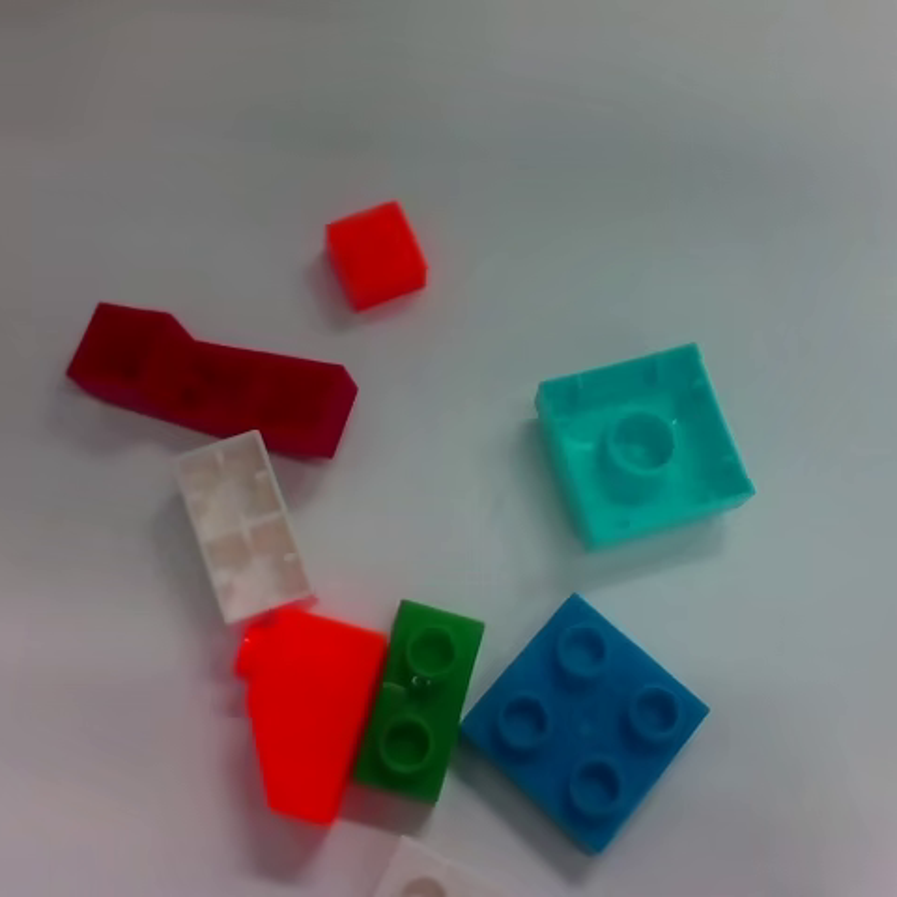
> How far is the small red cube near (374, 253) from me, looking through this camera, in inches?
8.7
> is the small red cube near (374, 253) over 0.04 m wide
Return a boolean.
False
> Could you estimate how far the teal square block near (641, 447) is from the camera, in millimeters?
213
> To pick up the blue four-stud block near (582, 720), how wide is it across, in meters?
0.031
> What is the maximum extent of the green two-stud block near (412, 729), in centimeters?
3.1
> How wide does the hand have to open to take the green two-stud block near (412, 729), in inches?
0.6
